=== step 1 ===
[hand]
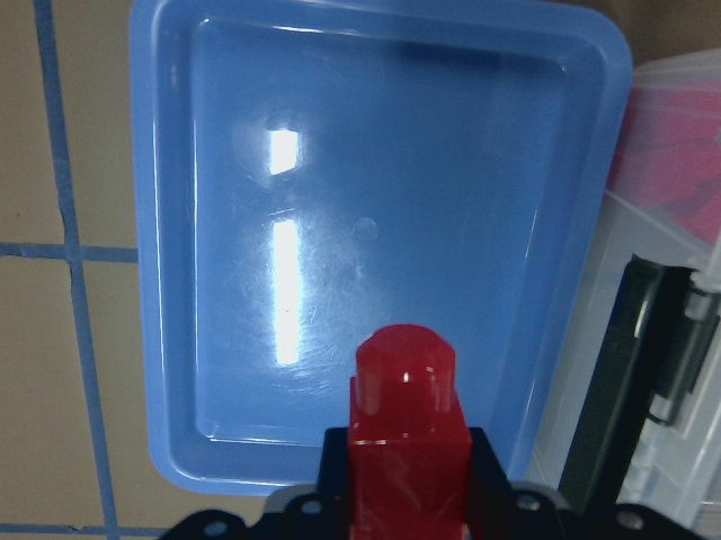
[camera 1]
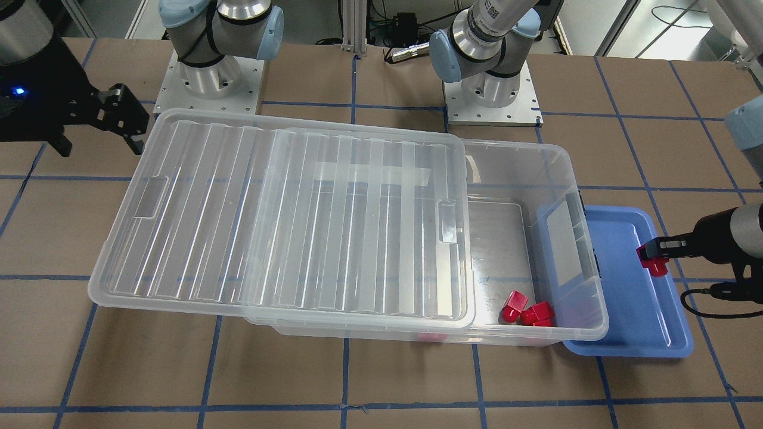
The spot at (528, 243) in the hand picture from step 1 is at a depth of 35.0 cm.
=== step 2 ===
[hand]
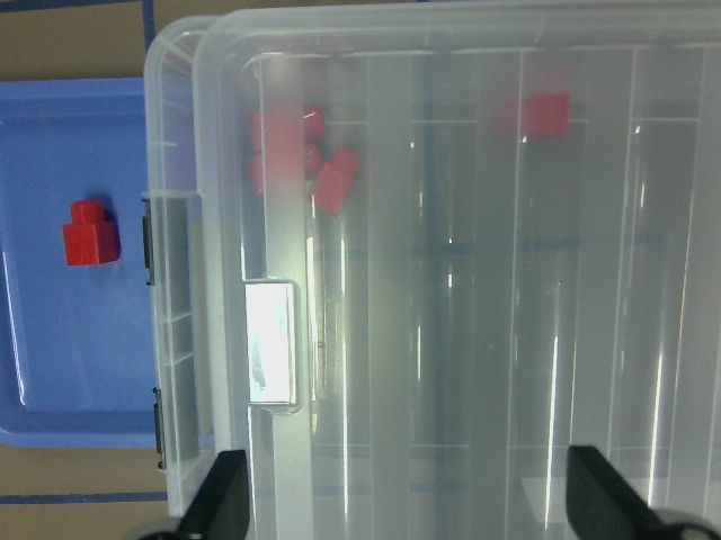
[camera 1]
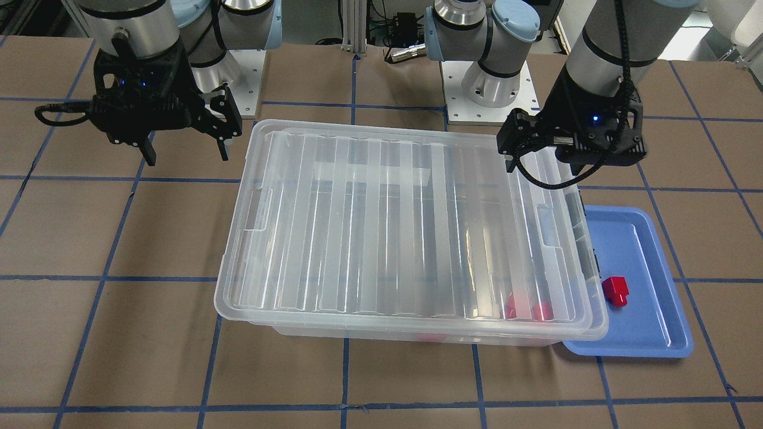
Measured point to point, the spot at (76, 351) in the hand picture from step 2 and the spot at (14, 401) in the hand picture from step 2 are 8.0 cm apart.
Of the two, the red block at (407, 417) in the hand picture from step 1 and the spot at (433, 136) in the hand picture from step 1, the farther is the spot at (433, 136) in the hand picture from step 1.
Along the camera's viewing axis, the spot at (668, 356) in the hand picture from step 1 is 20.6 cm out.
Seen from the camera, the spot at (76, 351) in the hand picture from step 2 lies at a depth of 50.6 cm.
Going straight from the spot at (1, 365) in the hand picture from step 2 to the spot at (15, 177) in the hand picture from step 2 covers 17.8 cm.
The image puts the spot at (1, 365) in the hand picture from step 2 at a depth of 49.6 cm.
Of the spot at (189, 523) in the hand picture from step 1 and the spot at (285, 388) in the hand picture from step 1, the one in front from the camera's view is the spot at (189, 523) in the hand picture from step 1.
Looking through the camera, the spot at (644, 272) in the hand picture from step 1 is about 20.7 cm away.
